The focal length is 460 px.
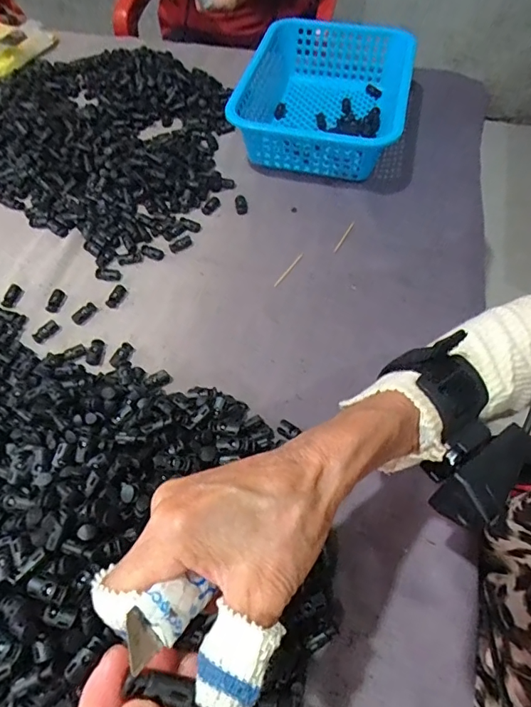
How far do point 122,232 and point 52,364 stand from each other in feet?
0.649

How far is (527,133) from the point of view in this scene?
161.8 cm

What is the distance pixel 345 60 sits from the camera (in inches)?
28.91

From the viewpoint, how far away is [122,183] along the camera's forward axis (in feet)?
1.976

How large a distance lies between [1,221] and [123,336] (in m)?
0.258

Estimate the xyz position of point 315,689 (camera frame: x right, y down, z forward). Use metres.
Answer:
(0.035, 0.235, 0.323)

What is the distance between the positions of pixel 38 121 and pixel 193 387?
1.526ft

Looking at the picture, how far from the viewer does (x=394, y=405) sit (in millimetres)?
244

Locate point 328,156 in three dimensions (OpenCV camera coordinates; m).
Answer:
(0.081, -0.254, 0.599)

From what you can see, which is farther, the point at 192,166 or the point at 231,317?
the point at 192,166

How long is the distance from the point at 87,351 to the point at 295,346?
0.702 feet

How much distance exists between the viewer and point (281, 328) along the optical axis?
0.497 m

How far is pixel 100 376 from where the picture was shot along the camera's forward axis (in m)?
0.448

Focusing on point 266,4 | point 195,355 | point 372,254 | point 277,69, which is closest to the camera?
point 195,355

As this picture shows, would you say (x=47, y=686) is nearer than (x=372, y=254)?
Yes

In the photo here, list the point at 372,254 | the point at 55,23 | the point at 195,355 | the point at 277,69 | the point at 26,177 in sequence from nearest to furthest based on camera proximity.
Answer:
1. the point at 195,355
2. the point at 372,254
3. the point at 26,177
4. the point at 277,69
5. the point at 55,23

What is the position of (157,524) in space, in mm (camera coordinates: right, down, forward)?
(-45, 71, 193)

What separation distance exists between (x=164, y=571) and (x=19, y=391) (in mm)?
321

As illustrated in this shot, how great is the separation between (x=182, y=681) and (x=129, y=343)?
0.353 m

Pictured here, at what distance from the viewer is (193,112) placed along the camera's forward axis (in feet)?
2.299

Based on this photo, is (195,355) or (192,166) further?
(192,166)

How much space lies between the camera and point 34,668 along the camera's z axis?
0.946 feet

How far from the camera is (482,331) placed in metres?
0.288
